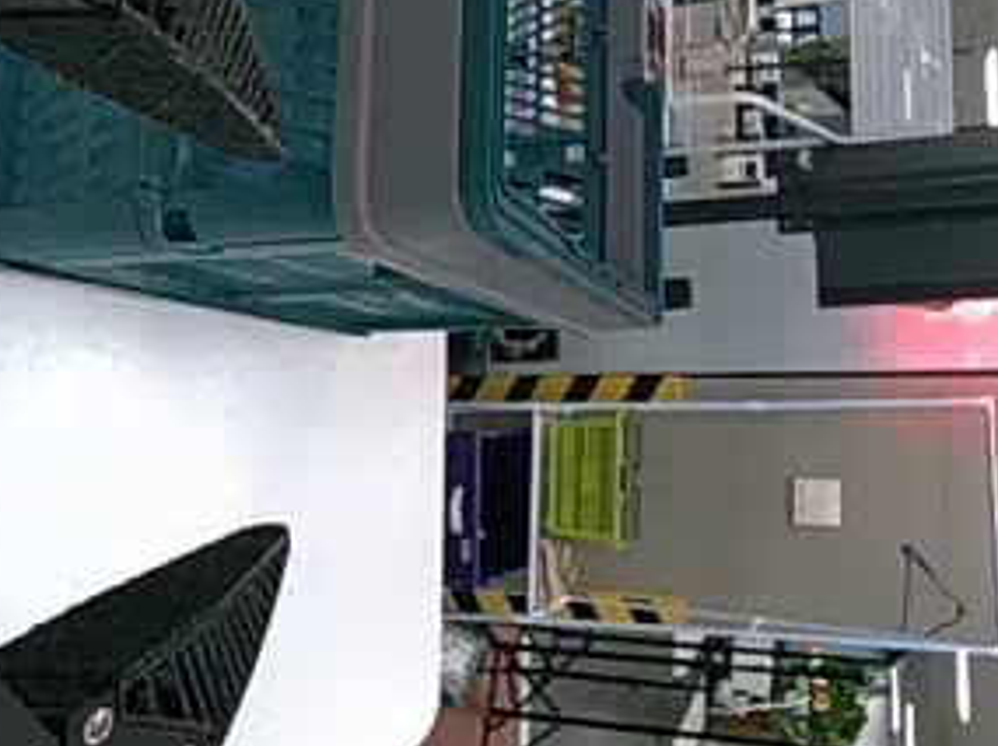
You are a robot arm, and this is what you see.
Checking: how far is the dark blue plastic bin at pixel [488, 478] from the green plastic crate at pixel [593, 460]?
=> 28.6cm.
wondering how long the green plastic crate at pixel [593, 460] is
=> 32.1cm.
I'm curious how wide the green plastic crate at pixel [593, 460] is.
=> 20.9cm.
